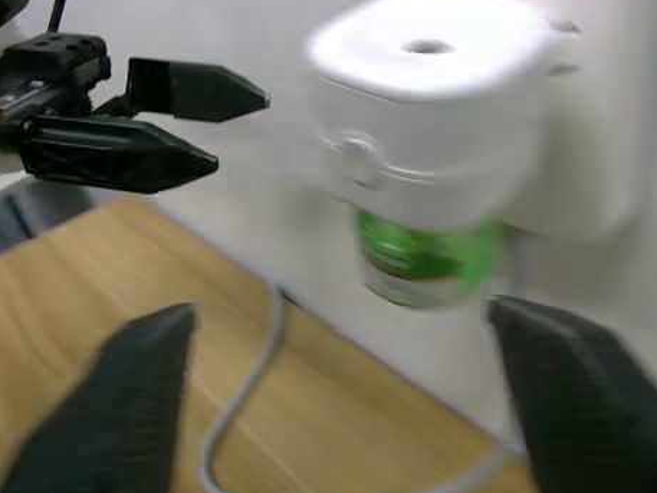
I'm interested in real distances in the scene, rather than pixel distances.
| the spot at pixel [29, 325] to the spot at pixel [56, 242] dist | 0.132m |
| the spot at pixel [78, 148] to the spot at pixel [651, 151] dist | 0.210m |
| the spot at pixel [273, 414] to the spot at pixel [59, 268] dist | 0.312m |
